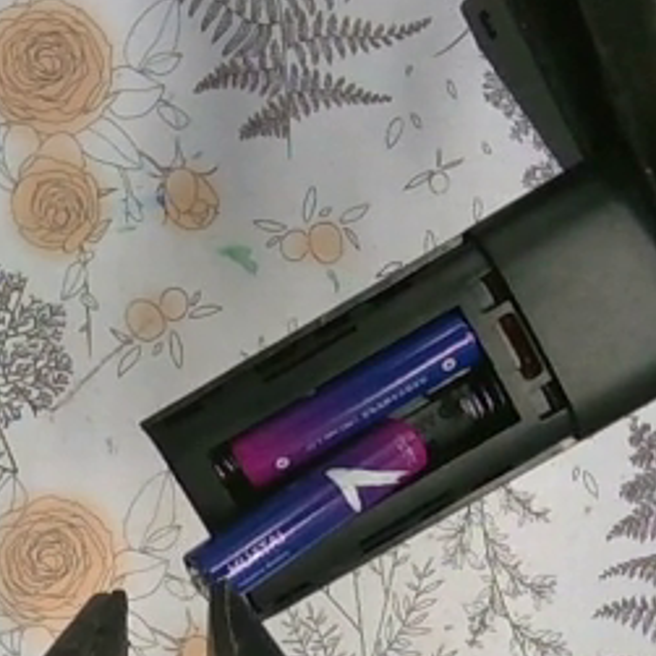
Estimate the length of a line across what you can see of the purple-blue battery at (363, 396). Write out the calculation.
Actual size ≈ 4.5 cm
Endpoints: (224, 478), (472, 333)
Size in the image = √((472 - 224)² + (478 - 333)²) = 287 px
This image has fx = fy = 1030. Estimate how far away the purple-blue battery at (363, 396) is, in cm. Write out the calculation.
Distance from the camera = focal length × actual size / size in the image = 1030 × 4.5 / 287 = 16.1 cm
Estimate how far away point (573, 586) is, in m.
0.330
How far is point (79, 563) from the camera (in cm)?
30.8
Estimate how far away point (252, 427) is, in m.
0.166
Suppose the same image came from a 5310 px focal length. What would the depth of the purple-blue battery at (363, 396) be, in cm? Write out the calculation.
Distance from the camera = focal length × actual size / size in the image = 5310 × 4.5 / 287 = 83.3 cm
